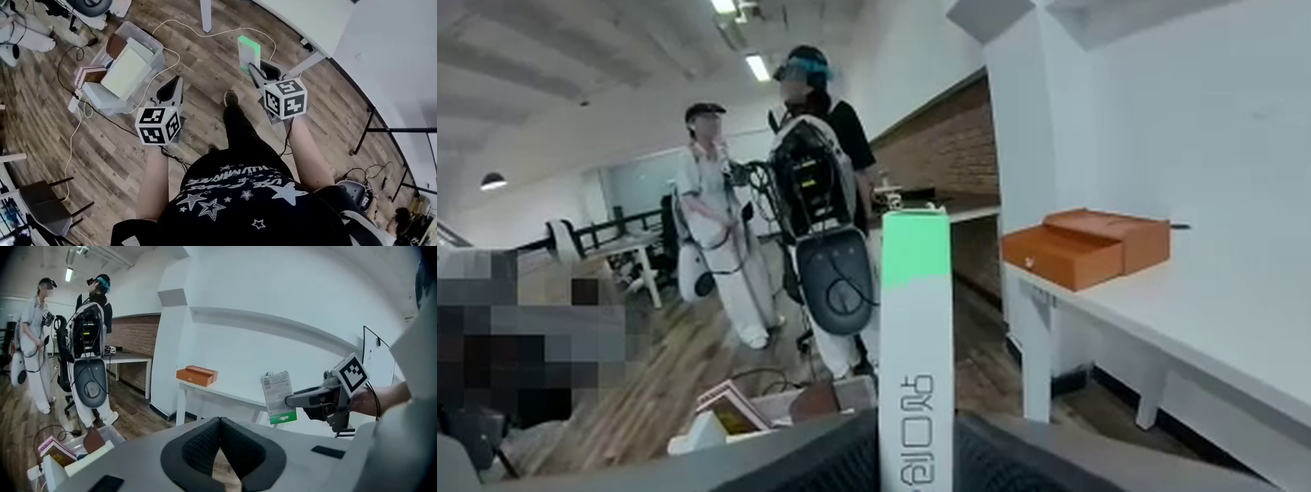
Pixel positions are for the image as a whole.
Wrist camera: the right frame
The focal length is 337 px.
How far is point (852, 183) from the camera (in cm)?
136.1
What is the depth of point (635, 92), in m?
4.959
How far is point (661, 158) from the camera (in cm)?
499.8
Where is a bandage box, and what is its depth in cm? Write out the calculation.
Pixel: (915, 407)
Endpoints: (879, 384), (953, 384)
Size in the image = 953 − 879 = 74 px
Real size ≈ 1.9 cm
Distance from the camera = focal length × real size / size in the image = 337 × 1.9 / 74 = 8.7 cm
